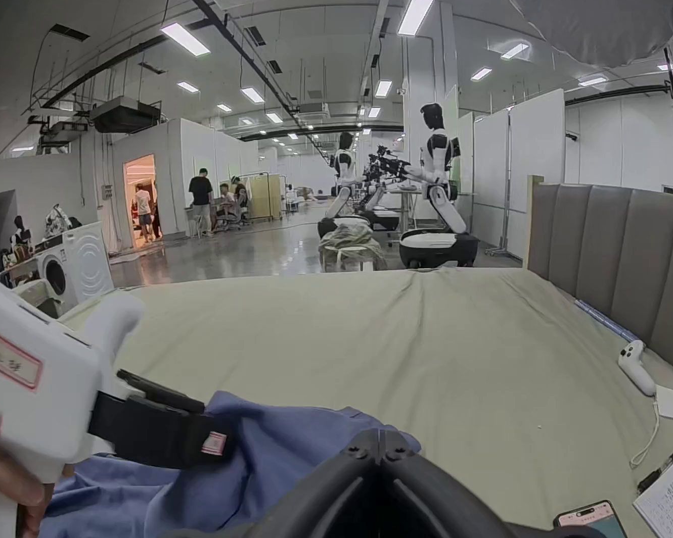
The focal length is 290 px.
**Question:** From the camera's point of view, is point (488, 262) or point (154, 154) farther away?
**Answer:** That would be point (154, 154).

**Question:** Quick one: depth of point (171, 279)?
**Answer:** Depth: 3.29 metres.

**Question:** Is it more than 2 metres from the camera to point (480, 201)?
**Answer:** Yep.

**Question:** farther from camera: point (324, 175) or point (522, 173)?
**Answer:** Point (324, 175) is more distant.

